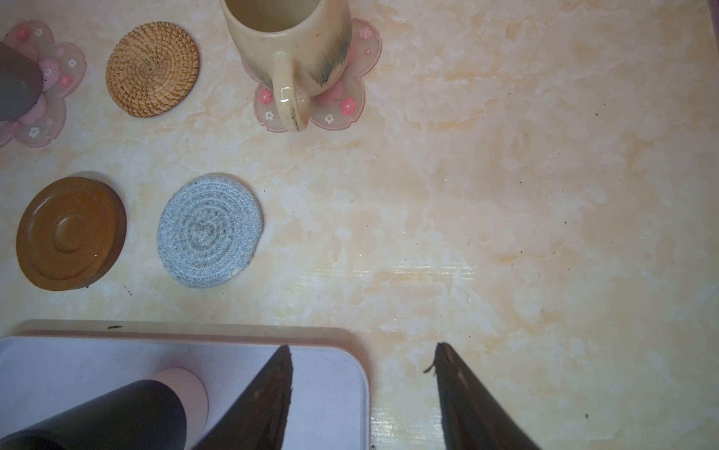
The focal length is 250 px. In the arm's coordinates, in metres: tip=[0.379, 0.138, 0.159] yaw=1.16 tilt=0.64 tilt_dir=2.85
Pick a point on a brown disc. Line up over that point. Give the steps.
Brown disc: at (73, 222)
Going straight down, the gripper lands at: (373, 299)
Error right in the picture ≈ -0.314 m
Error up in the picture ≈ 0.072 m
Picture right, in the arm's axes = (cos(yaw), sin(yaw)) = (cos(1.16), sin(1.16)) = (0.399, 0.917)
Picture up, in the arm's axes = (-sin(yaw), cos(yaw)) = (-0.917, 0.399)
Move = error right × picture right + error up × picture up = -0.314 × (0.399, 0.917) + 0.072 × (-0.917, 0.399) = (-0.191, -0.259) m
Goal = tip + move = (0.379, 0.138) + (-0.191, -0.259) = (0.188, -0.121) m
Length of the move = √((-0.191)² + (-0.259)²) = 0.322 m
Lined up already (within 0.02 m)? 0.322 ≥ 0.02, so no
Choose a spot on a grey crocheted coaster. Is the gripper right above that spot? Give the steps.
Grey crocheted coaster: at (211, 221)
Going straight down, the gripper lands at: (373, 299)
Error right in the picture ≈ -0.162 m
Error up in the picture ≈ 0.071 m
Picture right, in the arm's axes = (cos(yaw), sin(yaw)) = (cos(1.16), sin(1.16)) = (0.399, 0.917)
Picture up, in the arm's axes = (-sin(yaw), cos(yaw)) = (-0.917, 0.399)
Move = error right × picture right + error up × picture up = -0.162 × (0.399, 0.917) + 0.071 × (-0.917, 0.399) = (-0.130, -0.120) m
Goal = tip + move = (0.379, 0.138) + (-0.130, -0.120) = (0.249, 0.018) m
Length of the move = √((-0.130)² + (-0.120)²) = 0.177 m
Lined up (within 0.02 m)? 0.177 ≥ 0.02, so no
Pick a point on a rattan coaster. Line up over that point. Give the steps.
Rattan coaster: at (153, 64)
Going straight down, the gripper lands at: (373, 299)
Error right in the picture ≈ -0.244 m
Error up in the picture ≈ 0.238 m
Picture right, in the arm's axes = (cos(yaw), sin(yaw)) = (cos(1.16), sin(1.16)) = (0.399, 0.917)
Picture up, in the arm's axes = (-sin(yaw), cos(yaw)) = (-0.917, 0.399)
Move = error right × picture right + error up × picture up = -0.244 × (0.399, 0.917) + 0.238 × (-0.917, 0.399) = (-0.316, -0.129) m
Goal = tip + move = (0.379, 0.138) + (-0.316, -0.129) = (0.063, 0.009) m
Length of the move = √((-0.316)² + (-0.129)²) = 0.341 m
Lined up already (within 0.02 m)? 0.341 ≥ 0.02, so no
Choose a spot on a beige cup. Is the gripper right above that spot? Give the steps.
Beige cup: at (290, 36)
Going straight down, the gripper lands at: (373, 299)
Error right in the picture ≈ -0.054 m
Error up in the picture ≈ 0.182 m
Picture right, in the arm's axes = (cos(yaw), sin(yaw)) = (cos(1.16), sin(1.16)) = (0.399, 0.917)
Picture up, in the arm's axes = (-sin(yaw), cos(yaw)) = (-0.917, 0.399)
Move = error right × picture right + error up × picture up = -0.054 × (0.399, 0.917) + 0.182 × (-0.917, 0.399) = (-0.188, 0.023) m
Goal = tip + move = (0.379, 0.138) + (-0.188, 0.023) = (0.191, 0.161) m
Length of the move = √((-0.188)² + 0.023²) = 0.189 m
Lined up (within 0.02 m)? 0.189 ≥ 0.02, so no
